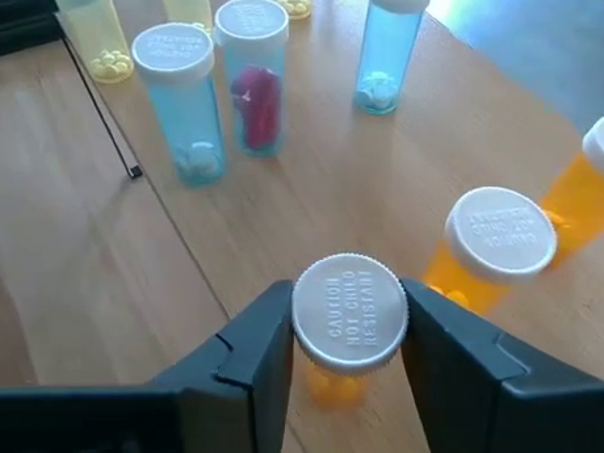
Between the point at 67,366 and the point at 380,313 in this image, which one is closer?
the point at 380,313

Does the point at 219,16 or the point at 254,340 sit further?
the point at 219,16

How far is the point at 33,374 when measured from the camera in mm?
275

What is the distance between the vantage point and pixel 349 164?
0.19 metres

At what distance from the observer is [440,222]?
0.17 metres

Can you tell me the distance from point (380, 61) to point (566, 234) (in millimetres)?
107

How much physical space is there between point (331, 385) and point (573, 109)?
6.110 ft

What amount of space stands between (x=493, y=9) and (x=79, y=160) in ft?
6.92

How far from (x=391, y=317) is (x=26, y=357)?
11.18 inches

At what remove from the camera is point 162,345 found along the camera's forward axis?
0.944 ft

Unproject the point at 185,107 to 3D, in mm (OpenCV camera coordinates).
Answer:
(-41, -42, 151)

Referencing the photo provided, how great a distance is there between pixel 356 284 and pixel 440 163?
4.56 inches

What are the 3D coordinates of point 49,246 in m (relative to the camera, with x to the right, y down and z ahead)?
(-0.191, 0.015, 0.323)

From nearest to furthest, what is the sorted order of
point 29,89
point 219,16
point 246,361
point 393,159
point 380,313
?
point 246,361 → point 380,313 → point 219,16 → point 393,159 → point 29,89

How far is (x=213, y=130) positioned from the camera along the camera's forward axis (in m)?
0.17

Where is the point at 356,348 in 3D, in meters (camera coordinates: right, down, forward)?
(0.011, 0.025, 0.086)

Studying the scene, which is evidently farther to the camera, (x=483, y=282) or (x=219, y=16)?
(x=219, y=16)

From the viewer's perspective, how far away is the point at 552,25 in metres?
1.88

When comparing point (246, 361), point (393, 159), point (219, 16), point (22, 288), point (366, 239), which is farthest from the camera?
point (22, 288)

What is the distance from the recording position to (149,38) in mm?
140

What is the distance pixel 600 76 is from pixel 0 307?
83.41 inches

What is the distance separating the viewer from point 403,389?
14.1 cm

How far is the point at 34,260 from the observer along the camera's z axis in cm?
31.7
